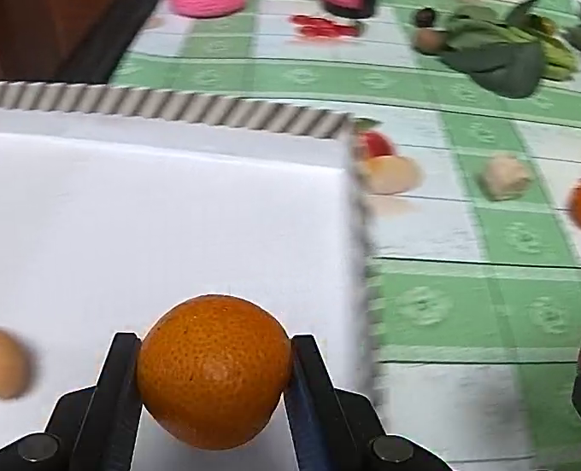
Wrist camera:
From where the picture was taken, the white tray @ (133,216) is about 25.4cm away.
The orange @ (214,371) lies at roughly 9.7cm from the camera.
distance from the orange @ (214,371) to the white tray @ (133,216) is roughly 17.3cm
